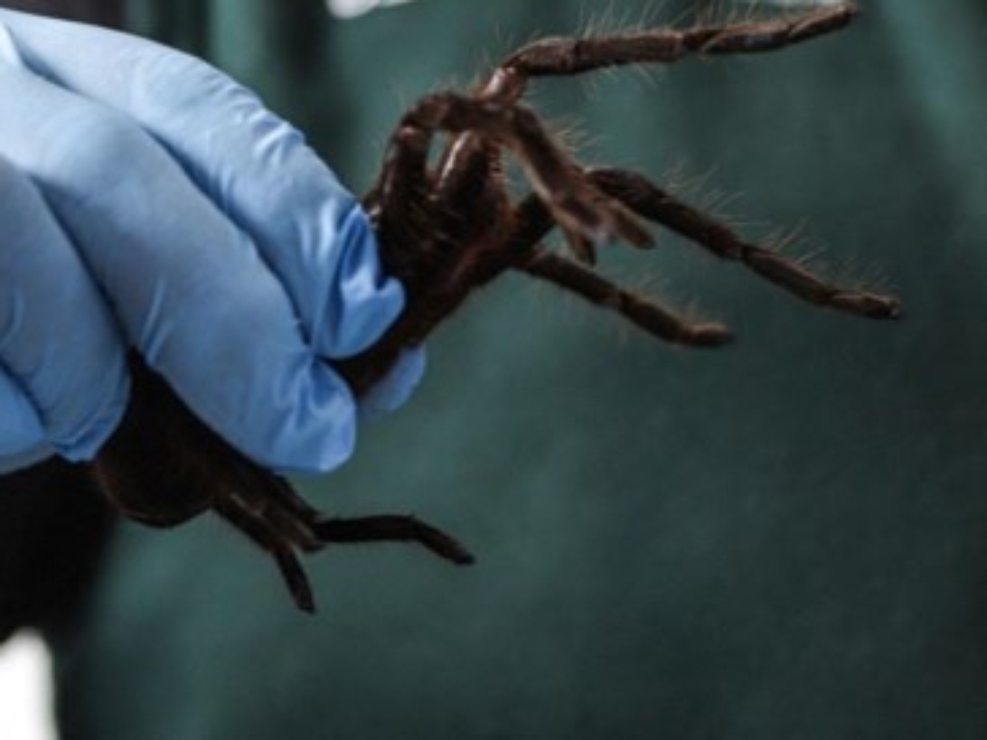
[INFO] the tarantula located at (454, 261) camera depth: 45cm
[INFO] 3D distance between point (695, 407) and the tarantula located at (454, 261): 13cm
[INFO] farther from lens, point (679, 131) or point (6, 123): point (679, 131)
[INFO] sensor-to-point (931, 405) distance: 57cm
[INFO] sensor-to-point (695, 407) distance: 57cm
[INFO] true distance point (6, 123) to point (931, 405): 20cm
